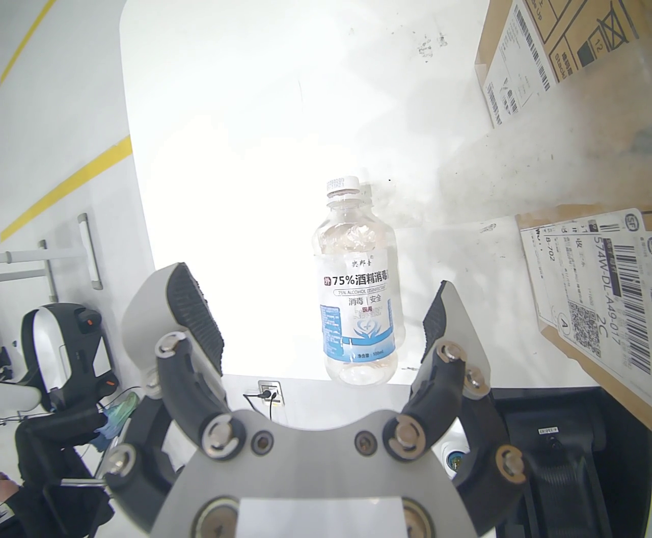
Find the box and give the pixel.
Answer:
(585, 284)

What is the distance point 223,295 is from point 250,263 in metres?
0.063

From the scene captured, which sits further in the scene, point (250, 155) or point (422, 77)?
point (250, 155)

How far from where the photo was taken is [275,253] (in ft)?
0.928

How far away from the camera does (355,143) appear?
23.3 cm

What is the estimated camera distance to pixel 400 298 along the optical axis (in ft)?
0.789

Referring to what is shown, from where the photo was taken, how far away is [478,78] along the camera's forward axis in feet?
0.621

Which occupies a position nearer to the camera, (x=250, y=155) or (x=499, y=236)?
(x=499, y=236)

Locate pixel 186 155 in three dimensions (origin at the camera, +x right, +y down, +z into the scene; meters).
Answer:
(-0.172, -0.152, 0.312)

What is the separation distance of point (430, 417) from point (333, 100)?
270mm

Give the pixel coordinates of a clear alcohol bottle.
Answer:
(357, 291)

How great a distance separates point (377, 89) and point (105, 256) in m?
1.725

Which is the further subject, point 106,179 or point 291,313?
point 106,179

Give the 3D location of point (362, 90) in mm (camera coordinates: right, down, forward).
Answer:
(43, -171, 224)

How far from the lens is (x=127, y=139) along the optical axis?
1.170m

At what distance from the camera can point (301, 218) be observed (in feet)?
0.870

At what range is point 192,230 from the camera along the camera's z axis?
0.324 m

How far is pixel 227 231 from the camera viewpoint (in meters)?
0.303

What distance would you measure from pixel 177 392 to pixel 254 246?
0.233 metres
